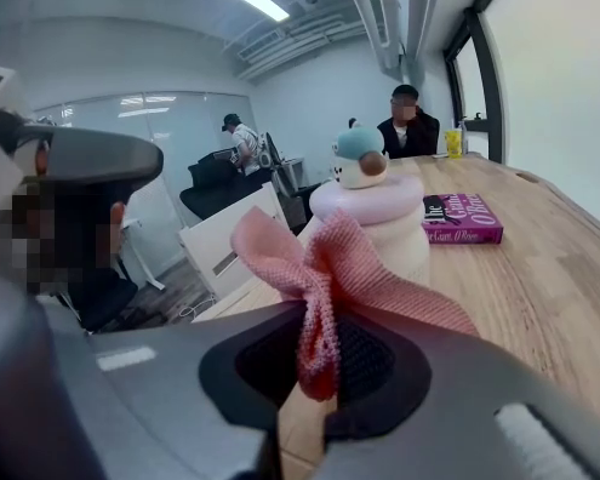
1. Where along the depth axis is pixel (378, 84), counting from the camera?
2.12 m.
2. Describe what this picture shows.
A gripper pinches a pink cloth in front of a stacking ring toy on a wooden table, with a purple book nearby and people in the office behind.
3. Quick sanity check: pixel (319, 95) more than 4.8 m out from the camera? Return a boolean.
False
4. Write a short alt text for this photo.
A robot gripper holds up a piece of fabric beside a wooden table in an office, with people in the background.
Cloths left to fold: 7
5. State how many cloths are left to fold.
There are 7 cloths left to fold.
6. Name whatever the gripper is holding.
A pink cloth
